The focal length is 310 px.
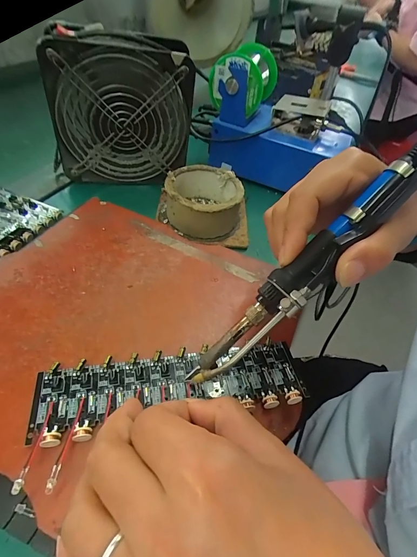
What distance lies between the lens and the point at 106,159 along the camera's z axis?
369 mm

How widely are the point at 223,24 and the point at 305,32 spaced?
0.160m

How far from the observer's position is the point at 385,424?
11.12 inches

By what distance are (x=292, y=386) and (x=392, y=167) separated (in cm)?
15.0

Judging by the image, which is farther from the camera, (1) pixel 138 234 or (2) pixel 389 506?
(1) pixel 138 234

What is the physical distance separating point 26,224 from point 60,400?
20.8 cm

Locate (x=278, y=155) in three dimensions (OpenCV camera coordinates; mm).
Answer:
(97, -171, 426)

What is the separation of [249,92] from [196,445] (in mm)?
390

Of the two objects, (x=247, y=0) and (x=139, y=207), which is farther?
(x=247, y=0)

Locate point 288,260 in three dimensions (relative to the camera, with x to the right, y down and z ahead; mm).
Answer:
(49, -11, 188)

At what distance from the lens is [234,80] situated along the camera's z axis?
0.370 metres

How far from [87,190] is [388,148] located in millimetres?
1551

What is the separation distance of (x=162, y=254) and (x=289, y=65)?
51.8cm

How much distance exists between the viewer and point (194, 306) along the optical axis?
0.242 m

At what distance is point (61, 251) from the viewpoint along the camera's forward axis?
261 millimetres

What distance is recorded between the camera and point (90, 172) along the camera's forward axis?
1.244 ft

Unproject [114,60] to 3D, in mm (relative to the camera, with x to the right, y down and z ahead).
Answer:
(-89, -207, 291)

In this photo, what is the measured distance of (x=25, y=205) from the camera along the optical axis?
33.4 cm

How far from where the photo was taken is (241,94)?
1.253 ft

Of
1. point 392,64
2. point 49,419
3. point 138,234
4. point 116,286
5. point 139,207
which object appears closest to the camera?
point 49,419

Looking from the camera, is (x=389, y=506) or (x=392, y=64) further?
(x=392, y=64)

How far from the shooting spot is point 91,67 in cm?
29.3

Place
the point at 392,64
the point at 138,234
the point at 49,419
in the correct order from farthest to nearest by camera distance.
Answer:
the point at 392,64, the point at 138,234, the point at 49,419
